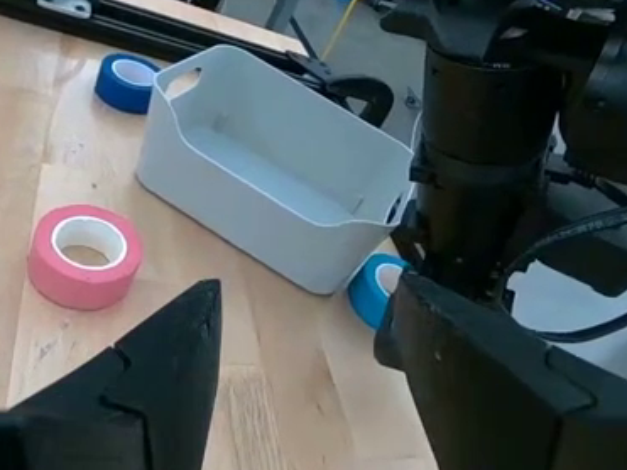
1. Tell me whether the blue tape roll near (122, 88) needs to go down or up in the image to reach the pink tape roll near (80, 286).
down
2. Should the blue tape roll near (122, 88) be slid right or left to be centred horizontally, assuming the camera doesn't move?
right
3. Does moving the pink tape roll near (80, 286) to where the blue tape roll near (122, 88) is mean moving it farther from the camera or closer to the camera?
farther
